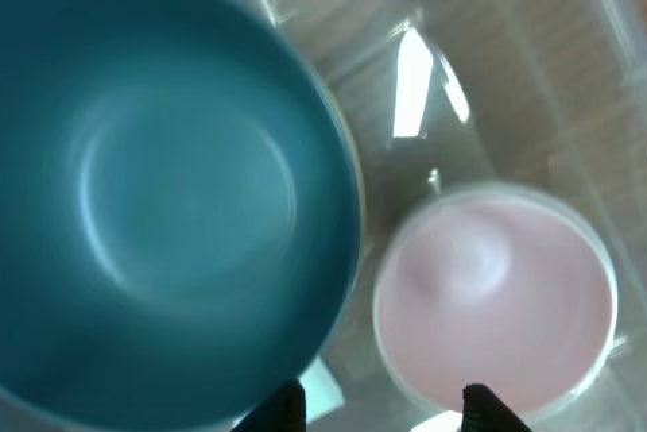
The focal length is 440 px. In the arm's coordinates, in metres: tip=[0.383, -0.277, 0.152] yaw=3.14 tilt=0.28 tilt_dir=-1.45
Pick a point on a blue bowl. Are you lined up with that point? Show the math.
Blue bowl: pixel (159, 197)
Spot straight below the gripper: (395, 255)
Offset right in the picture: about -0.115 m
Offset up in the picture: about 0.034 m
Picture right, in the arm's axes = (cos(yaw), sin(yaw)) = (cos(3.14), sin(3.14)) = (-1.000, 0.002)
Picture up, in the arm's axes = (-sin(yaw), cos(yaw)) = (-0.002, -1.000)
Move = offset right * picture right + offset up * picture up = -0.115 * (-1.000, 0.002) + 0.034 * (-0.002, -1.000) = (0.115, -0.034) m
Target = tip + move = (0.383, -0.277) + (0.115, -0.034) = (0.498, -0.311) m
Distance to move = sqrt(0.115^2 + (-0.034)^2) = 0.120 m
Lined up (within 0.02 m)? 0.120 >= 0.02, so no
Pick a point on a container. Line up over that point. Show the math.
Container: pixel (495, 89)
Spot straight below the gripper: (395, 255)
Offset right in the picture: about 0.051 m
Offset up in the picture: about 0.089 m
Picture right, in the arm's axes = (cos(yaw), sin(yaw)) = (cos(3.14), sin(3.14)) = (-1.000, 0.002)
Picture up, in the arm's axes = (-sin(yaw), cos(yaw)) = (-0.002, -1.000)
Move = offset right * picture right + offset up * picture up = 0.051 * (-1.000, 0.002) + 0.089 * (-0.002, -1.000) = (-0.051, -0.089) m
Target = tip + move = (0.383, -0.277) + (-0.051, -0.089) = (0.332, -0.366) m
Distance to move = sqrt((-0.051)^2 + (-0.089)^2) = 0.103 m
Lined up before the move (within 0.02 m)? 0.103 >= 0.02, so no
